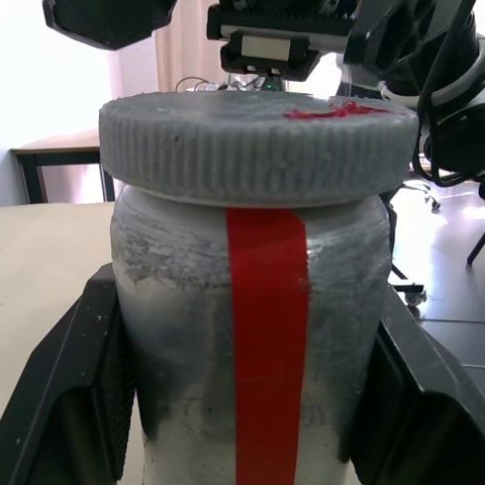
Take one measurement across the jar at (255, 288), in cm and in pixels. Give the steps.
Physical size ~ 4.4 cm
Opposite edges: (117, 288), (386, 288)
Apparent size = 386 - 117 = 269 px
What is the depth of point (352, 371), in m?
0.063
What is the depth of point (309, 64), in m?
0.131
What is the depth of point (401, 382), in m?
0.059
